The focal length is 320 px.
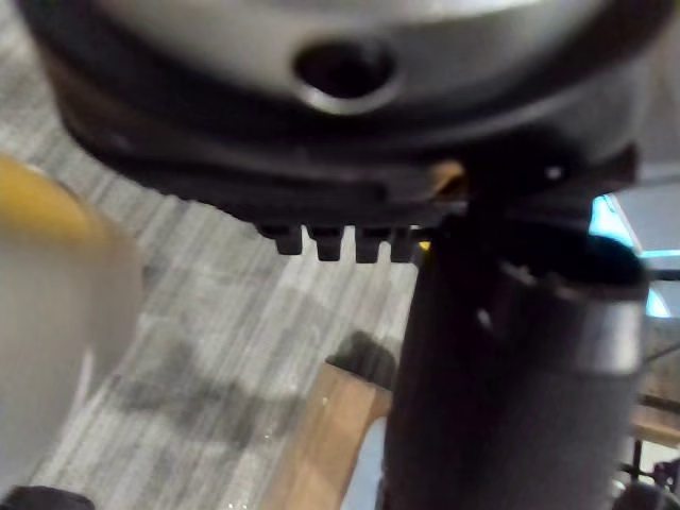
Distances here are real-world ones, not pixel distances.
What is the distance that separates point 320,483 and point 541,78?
72.6cm

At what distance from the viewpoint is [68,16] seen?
37mm

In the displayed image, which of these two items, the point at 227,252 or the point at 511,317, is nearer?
the point at 511,317

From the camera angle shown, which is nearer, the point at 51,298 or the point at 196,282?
the point at 51,298

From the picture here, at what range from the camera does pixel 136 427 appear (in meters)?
0.600

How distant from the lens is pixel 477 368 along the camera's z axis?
0.162 ft

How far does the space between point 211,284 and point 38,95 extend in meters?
0.407

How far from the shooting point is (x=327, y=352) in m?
0.828

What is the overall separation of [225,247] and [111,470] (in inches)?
18.19

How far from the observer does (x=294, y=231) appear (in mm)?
122

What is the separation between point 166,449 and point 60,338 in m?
0.637

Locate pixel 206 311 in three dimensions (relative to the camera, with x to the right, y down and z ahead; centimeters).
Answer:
(-30.5, 8.2, 66.0)

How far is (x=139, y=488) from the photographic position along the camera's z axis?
23.87 inches

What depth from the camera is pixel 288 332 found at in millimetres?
771

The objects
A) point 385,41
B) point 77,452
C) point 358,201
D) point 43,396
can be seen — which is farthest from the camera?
point 77,452

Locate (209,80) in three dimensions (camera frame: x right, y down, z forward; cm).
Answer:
(-2.0, -2.7, 4.5)

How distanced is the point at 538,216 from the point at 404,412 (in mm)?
44

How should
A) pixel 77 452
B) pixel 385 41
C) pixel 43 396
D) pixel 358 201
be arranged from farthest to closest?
pixel 77 452 > pixel 43 396 > pixel 358 201 > pixel 385 41

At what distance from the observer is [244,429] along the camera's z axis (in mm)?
723

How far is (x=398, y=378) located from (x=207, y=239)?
0.667m

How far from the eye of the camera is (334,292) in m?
0.840

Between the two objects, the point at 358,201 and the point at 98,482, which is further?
the point at 98,482

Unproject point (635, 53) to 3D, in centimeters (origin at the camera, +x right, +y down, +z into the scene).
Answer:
(3.8, -2.9, 4.1)
